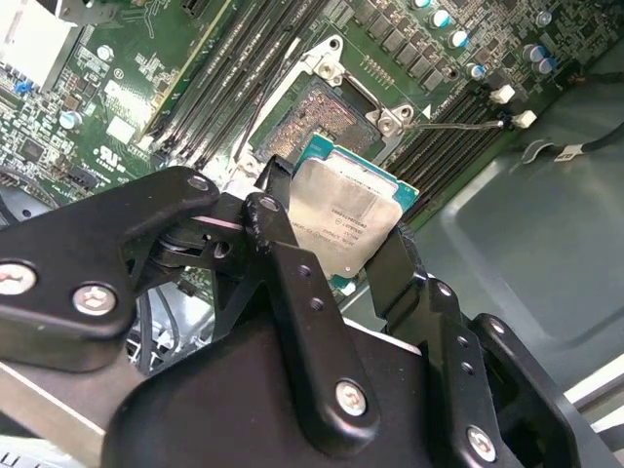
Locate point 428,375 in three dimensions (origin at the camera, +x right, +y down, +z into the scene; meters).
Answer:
(0.027, 0.033, 0.087)

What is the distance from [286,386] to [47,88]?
23.1 centimetres

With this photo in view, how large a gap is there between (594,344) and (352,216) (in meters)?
0.09

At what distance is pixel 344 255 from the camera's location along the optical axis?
0.15 metres

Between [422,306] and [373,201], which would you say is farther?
[373,201]

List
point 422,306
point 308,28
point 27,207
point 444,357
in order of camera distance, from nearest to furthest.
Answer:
point 444,357 → point 422,306 → point 308,28 → point 27,207

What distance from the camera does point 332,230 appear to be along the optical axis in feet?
0.49

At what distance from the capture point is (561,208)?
7.17 inches

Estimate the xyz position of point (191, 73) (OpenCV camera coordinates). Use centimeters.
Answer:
(-6.2, -8.2, 20.0)

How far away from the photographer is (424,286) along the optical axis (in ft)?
0.41

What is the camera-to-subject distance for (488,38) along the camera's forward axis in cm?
21.0

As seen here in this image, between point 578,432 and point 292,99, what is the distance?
194 millimetres

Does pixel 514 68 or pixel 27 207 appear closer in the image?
pixel 514 68

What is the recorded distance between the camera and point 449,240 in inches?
9.21

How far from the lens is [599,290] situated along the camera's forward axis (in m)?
0.14

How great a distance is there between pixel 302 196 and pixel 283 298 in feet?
0.22

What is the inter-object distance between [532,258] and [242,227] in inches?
5.48

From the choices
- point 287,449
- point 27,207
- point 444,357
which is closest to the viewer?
point 287,449

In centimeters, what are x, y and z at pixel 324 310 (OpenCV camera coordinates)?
(0.3, 1.6, 7.9)

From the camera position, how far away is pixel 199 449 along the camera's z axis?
0.05m

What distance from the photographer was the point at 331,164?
5.38 inches

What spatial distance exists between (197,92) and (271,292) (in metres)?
0.17
